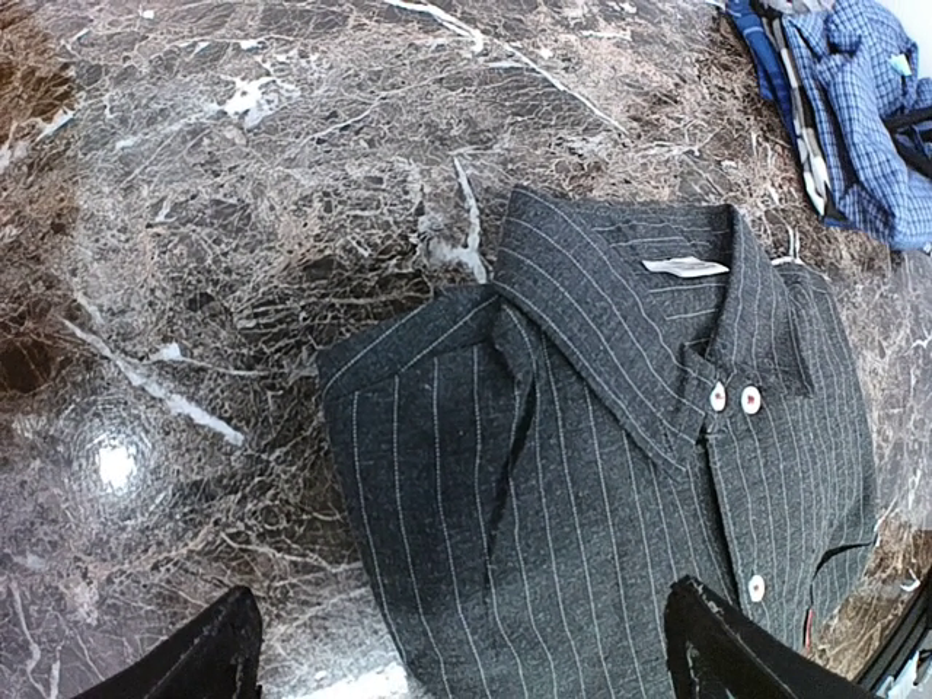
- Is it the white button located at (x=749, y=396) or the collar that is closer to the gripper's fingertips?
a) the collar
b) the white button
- a) the collar
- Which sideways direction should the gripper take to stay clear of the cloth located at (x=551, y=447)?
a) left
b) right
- a) left
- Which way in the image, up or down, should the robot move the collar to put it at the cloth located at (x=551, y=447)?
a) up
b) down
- b) down
